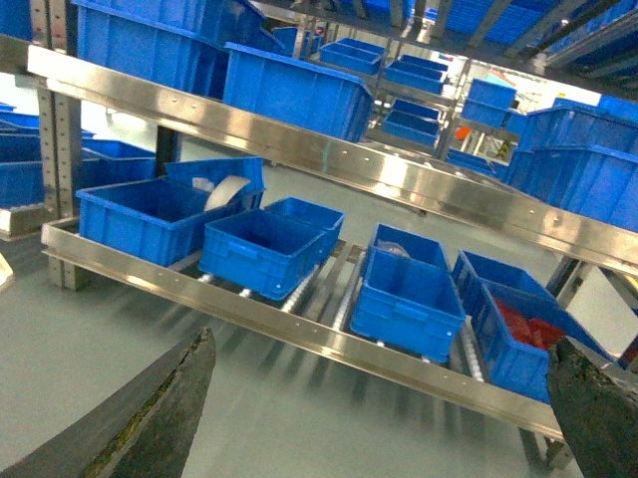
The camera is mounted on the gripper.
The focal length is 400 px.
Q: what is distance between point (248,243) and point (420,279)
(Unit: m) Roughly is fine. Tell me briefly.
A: Looks like 0.7 metres.
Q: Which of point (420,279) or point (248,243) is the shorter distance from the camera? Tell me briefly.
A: That would be point (248,243).
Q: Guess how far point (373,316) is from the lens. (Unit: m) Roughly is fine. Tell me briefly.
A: Roughly 1.3 metres from the viewpoint.
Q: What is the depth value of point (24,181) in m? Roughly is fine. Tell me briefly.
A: 1.4 metres from the camera.
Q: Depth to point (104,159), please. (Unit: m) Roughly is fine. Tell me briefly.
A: 1.7 metres or so.
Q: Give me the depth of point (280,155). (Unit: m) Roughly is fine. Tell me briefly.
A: About 1.0 metres.
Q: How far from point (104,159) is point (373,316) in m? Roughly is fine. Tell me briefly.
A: About 1.3 metres apart.
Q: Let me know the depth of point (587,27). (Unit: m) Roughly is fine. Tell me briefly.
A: Estimated at 1.3 metres.
